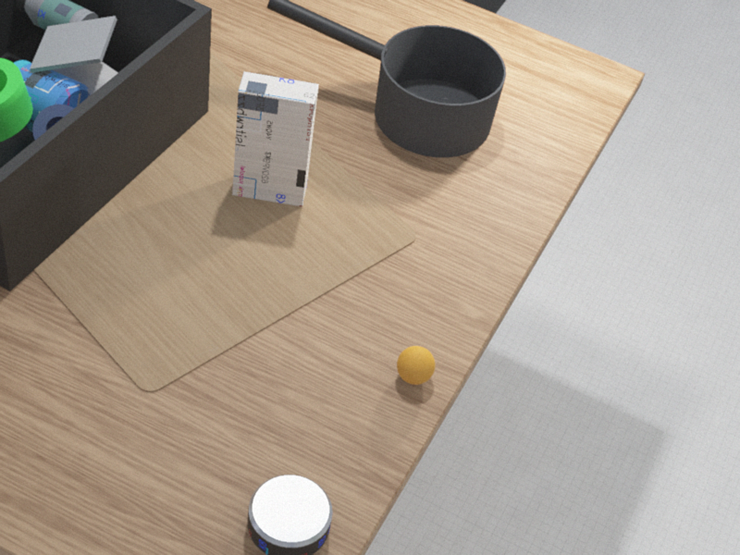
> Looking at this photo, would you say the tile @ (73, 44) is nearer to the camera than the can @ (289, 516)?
no
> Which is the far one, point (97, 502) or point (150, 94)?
Point (150, 94), by depth.
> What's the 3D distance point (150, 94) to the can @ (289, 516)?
Approximately 57 centimetres.
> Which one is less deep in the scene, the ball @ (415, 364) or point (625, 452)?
The ball @ (415, 364), it seems.
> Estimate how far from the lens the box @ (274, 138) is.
152 centimetres.
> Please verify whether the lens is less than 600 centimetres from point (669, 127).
yes
